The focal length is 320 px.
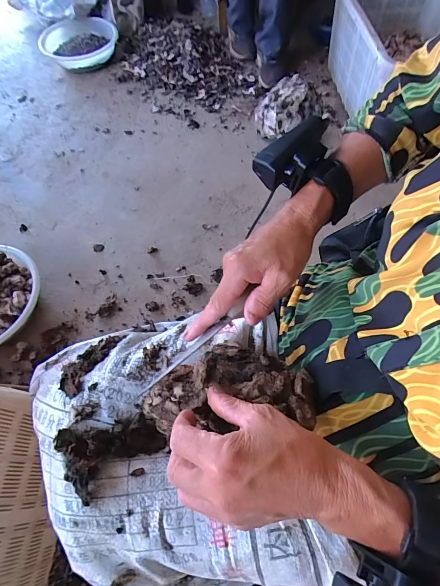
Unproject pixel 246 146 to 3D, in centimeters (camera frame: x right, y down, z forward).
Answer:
(9.0, -48.0, 110.6)

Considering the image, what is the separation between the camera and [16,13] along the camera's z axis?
1.639 meters

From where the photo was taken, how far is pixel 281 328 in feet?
1.188

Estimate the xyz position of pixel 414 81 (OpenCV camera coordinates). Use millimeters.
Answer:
(166, -179, 286)

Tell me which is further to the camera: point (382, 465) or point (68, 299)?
point (68, 299)

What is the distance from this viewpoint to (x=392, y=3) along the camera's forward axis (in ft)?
4.136

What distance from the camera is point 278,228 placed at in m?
0.288

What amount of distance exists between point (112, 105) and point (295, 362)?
136.0cm

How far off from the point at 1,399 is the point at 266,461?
45.9 centimetres

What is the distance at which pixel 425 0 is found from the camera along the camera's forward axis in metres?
1.231

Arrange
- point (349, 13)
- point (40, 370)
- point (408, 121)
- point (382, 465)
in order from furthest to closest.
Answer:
point (349, 13), point (40, 370), point (408, 121), point (382, 465)

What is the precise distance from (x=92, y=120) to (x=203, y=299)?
87.4cm

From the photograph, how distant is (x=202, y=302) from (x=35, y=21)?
5.496 feet

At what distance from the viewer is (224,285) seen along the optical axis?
287 mm

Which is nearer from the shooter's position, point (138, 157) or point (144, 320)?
point (144, 320)

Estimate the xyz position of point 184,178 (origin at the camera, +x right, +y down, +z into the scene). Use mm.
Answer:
(-116, -373, 1093)

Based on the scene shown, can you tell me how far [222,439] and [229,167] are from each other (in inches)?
40.88

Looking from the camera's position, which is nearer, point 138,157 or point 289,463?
point 289,463

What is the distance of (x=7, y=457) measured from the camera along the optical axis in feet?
1.568

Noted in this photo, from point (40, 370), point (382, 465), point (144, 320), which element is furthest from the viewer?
point (144, 320)

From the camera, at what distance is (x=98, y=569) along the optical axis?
0.294m

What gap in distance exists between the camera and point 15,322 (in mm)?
775

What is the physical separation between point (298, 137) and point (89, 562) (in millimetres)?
443
